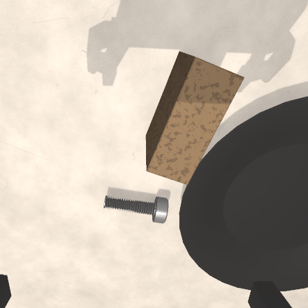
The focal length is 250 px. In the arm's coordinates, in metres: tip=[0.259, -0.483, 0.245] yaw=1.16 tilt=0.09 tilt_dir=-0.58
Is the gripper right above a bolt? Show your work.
Bolt: pixel (142, 207)
Where the gripper would land: (139, 139)
Gap right in the image ≈ 0.008 m
Gap up in the image ≈ -0.075 m
Image right, in the arm's axes = (cos(yaw), sin(yaw)) = (cos(1.16), sin(1.16)) = (0.399, 0.917)
Image up, in the arm's axes = (-sin(yaw), cos(yaw)) = (-0.917, 0.399)
Move = gap right * image right + gap up * image up = 0.008 * (0.399, 0.917) + (-0.075) * (-0.917, 0.399) = (0.072, -0.023) m
Goal = tip + move = (0.259, -0.483) + (0.072, -0.023) = (0.331, -0.506) m
Distance to move = sqrt(0.072^2 + (-0.023)^2) = 0.076 m
Lined up (within 0.02 m)? 0.076 >= 0.02, so no
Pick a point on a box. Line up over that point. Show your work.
Box: pixel (188, 116)
Where the gripper would land: (139, 139)
Gap right in the image ≈ 0.034 m
Gap up in the image ≈ 0.051 m
Image right, in the arm's axes = (cos(yaw), sin(yaw)) = (cos(1.16), sin(1.16)) = (0.399, 0.917)
Image up, in the arm's axes = (-sin(yaw), cos(yaw)) = (-0.917, 0.399)
Move = gap right * image right + gap up * image up = 0.034 * (0.399, 0.917) + 0.051 * (-0.917, 0.399) = (-0.033, 0.052) m
Goal = tip + move = (0.259, -0.483) + (-0.033, 0.052) = (0.226, -0.431) m
Distance to move = sqrt((-0.033)^2 + 0.052^2) = 0.062 m
Lined up before the move (within 0.02 m)? 0.062 >= 0.02, so no
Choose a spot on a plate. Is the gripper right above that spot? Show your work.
Plate: pixel (267, 199)
Where the gripper would land: (139, 139)
Gap right in the image ≈ 0.157 m
Gap up in the image ≈ -0.068 m
Image right, in the arm's axes = (cos(yaw), sin(yaw)) = (cos(1.16), sin(1.16)) = (0.399, 0.917)
Image up, in the arm's axes = (-sin(yaw), cos(yaw)) = (-0.917, 0.399)
Move = gap right * image right + gap up * image up = 0.157 * (0.399, 0.917) + (-0.068) * (-0.917, 0.399) = (0.125, 0.117) m
Goal = tip + move = (0.259, -0.483) + (0.125, 0.117) = (0.384, -0.366) m
Distance to move = sqrt(0.125^2 + 0.117^2) = 0.171 m
Lined up (within 0.02 m)? 0.171 >= 0.02, so no
